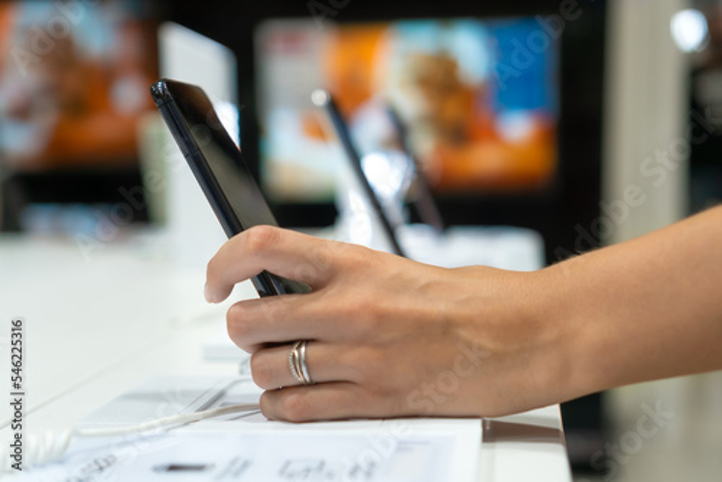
The estimated depth of the black smartphone at (217, 169) from the camera is 0.52 metres.
